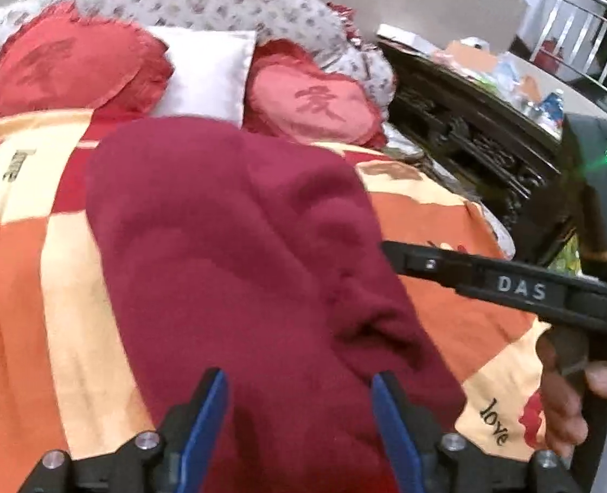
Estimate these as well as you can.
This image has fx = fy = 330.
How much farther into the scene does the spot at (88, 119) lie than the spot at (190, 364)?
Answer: 21.2 cm
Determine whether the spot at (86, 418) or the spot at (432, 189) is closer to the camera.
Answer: the spot at (86, 418)
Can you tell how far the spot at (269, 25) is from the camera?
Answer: 75.9 cm
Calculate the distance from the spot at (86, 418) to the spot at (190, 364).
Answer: 9.3 cm
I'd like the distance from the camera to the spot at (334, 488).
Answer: 13.0 cm
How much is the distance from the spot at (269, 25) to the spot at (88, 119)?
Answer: 61.9 cm
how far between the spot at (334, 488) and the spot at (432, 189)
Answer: 52.2 cm
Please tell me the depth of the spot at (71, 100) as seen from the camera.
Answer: 44.2 cm
